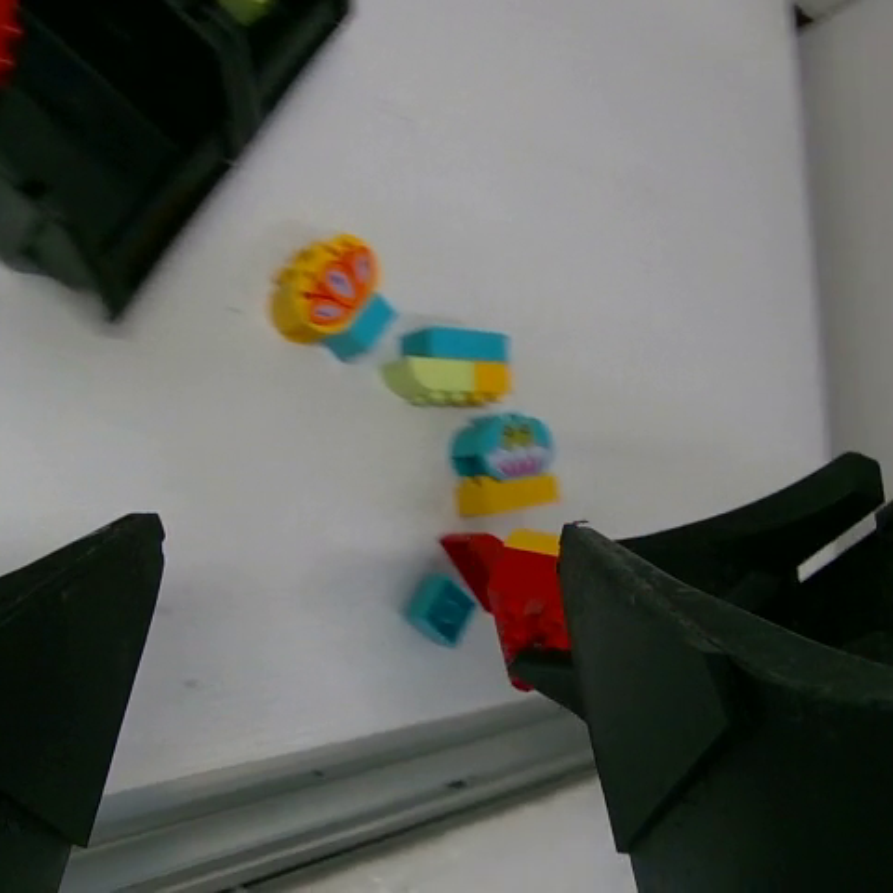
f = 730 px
Could you tell me the width of the lego at column 441, row 609? A rough figure will do.
36 millimeters
